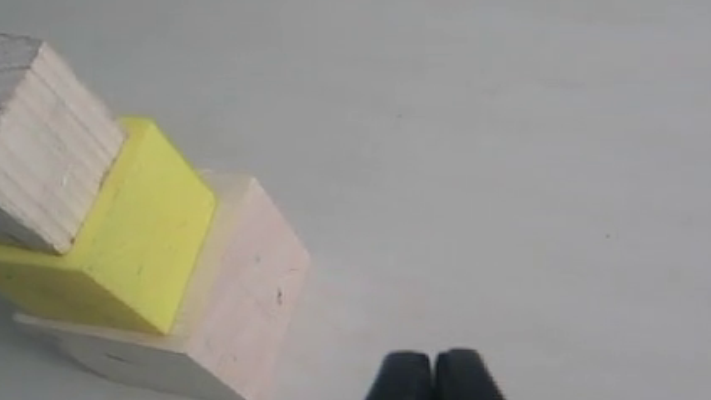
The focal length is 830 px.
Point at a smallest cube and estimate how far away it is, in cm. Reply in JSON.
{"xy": [217, 357], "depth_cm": 33.9}
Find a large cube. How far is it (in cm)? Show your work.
Position in the image: (125, 273)
Opposite edges: (20, 307), (205, 185)
Size in the image = √((205 - 20)² + (307 - 185)²) = 222 px
Actual size ≈ 8.3 cm
Depth = focal length · actual size / size in the image = 830 · 8.3 / 222 = 31.0 cm
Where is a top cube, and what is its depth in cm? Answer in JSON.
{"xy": [5, 147], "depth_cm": 24.1}
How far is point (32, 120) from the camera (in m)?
0.250
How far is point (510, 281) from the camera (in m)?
0.393
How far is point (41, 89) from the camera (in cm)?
25.1
